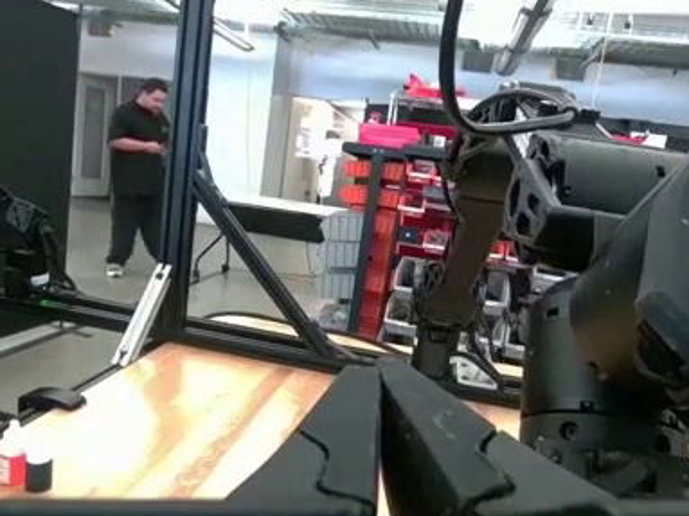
> Let me check the distance from point x=13, y=96 to point x=394, y=78. (in centimeters)
310cm.
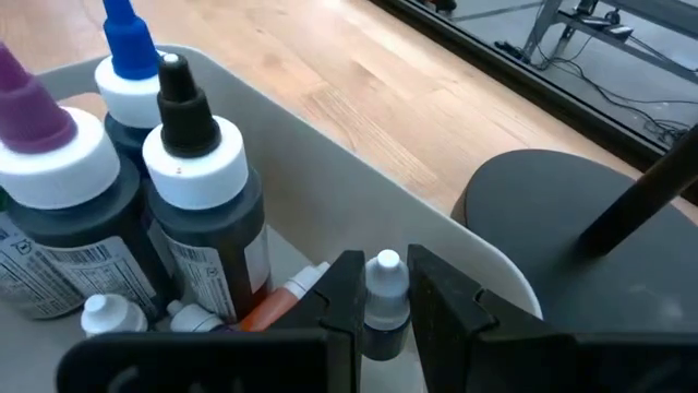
> Let me check the distance from point x=165, y=61 to point x=15, y=249. (in centimeters)
9cm.
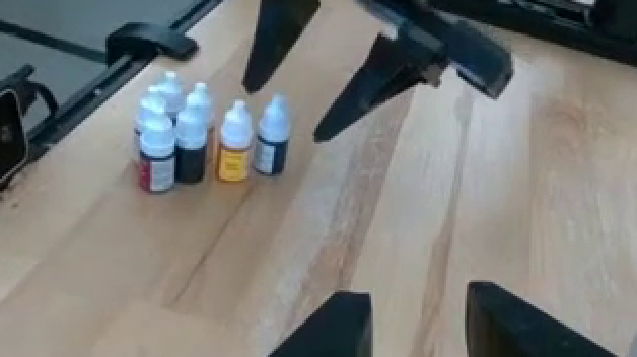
> Let me check the distance from point x=347, y=337 to point x=240, y=303. (in centimeters)
24cm.
